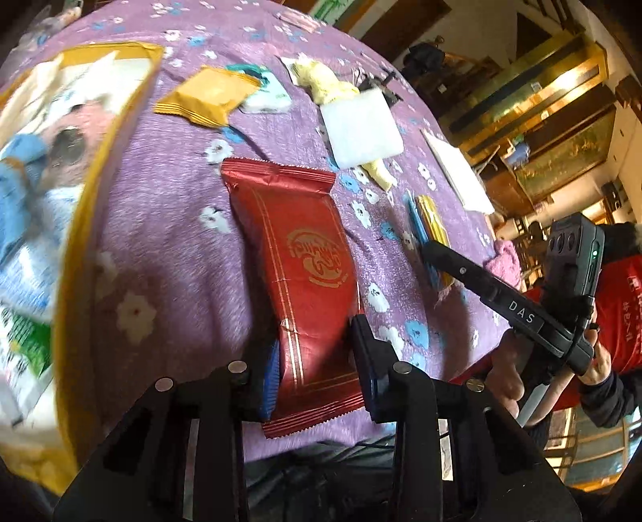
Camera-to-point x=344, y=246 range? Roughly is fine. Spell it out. fourteen centimetres
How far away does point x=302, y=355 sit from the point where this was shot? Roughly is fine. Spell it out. ten centimetres
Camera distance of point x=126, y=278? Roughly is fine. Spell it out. ten centimetres
